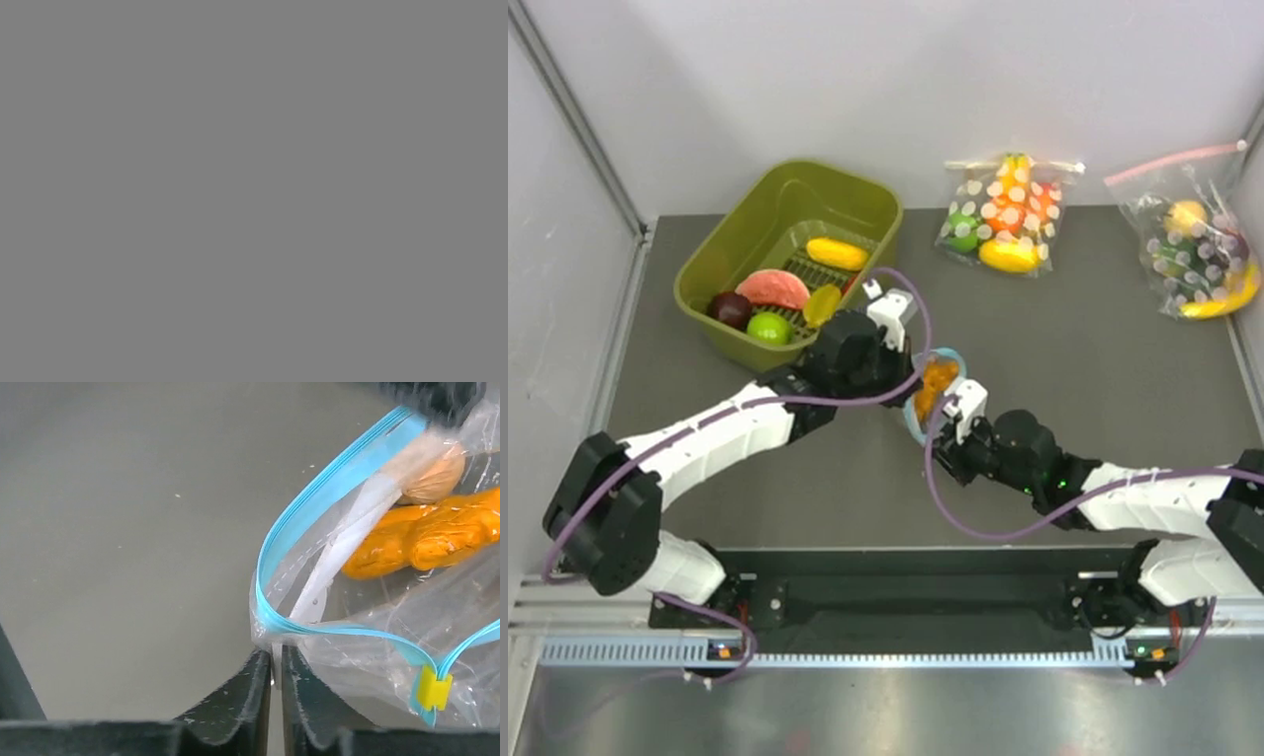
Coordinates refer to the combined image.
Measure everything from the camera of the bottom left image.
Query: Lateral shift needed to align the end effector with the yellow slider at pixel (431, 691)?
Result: right by 0.055m
